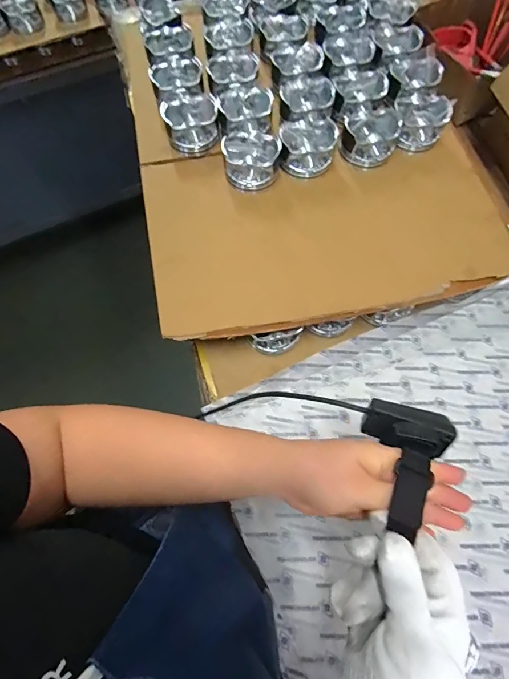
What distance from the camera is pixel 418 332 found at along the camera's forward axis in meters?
0.521

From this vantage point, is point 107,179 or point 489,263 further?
point 107,179

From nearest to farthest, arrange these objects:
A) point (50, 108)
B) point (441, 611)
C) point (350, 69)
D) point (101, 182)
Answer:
1. point (441, 611)
2. point (350, 69)
3. point (50, 108)
4. point (101, 182)

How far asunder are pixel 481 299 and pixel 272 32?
0.563 metres

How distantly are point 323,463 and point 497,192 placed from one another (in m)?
0.654

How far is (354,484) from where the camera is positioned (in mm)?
271

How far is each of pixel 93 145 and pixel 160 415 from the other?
47.83 inches

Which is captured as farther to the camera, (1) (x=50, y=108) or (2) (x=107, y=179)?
(2) (x=107, y=179)

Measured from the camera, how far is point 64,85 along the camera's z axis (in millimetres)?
1014

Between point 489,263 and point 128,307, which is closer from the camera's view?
point 489,263

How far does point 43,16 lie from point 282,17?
661 millimetres

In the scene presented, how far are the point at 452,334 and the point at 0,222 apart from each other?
4.757ft

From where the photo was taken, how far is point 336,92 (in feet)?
1.832

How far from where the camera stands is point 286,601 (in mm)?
408

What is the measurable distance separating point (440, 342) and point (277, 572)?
1.169 feet

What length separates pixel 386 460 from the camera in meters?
0.278

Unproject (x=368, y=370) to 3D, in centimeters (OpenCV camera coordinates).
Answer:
(15.2, 4.1, 49.8)

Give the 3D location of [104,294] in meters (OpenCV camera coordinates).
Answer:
(-0.552, -0.165, 1.381)

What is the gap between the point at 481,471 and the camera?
0.457 metres

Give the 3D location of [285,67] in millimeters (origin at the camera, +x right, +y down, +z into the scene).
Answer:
(50, -439, 605)

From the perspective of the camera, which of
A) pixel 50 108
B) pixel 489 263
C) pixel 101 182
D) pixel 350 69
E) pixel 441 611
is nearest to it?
pixel 441 611

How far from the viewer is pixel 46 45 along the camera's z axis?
93.3 centimetres

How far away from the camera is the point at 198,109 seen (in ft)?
1.846
